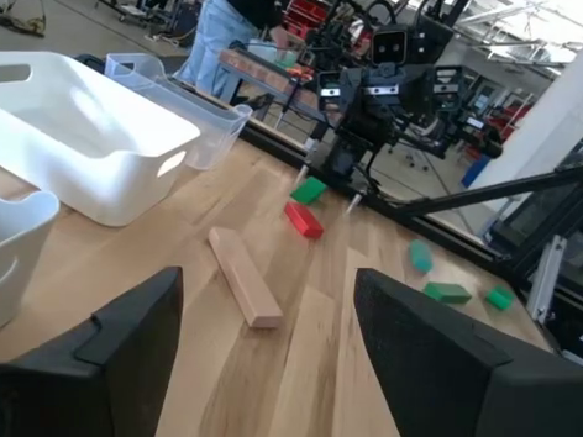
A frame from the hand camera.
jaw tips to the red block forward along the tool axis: 38 centimeters.
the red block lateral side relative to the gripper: Right.
